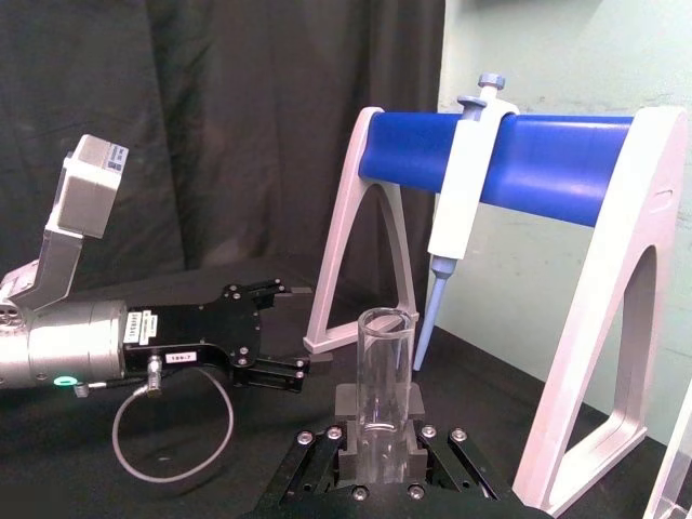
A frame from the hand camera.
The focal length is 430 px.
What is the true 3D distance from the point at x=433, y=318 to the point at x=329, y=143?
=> ~0.520 metres
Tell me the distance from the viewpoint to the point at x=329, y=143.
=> ~0.786 metres
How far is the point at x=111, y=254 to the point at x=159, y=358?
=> ~0.435 metres
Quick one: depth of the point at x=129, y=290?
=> ~0.655 metres
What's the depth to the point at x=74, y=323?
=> ~0.285 metres
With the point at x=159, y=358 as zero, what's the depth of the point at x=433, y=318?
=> ~0.048 metres
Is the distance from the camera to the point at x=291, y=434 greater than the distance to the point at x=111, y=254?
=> no
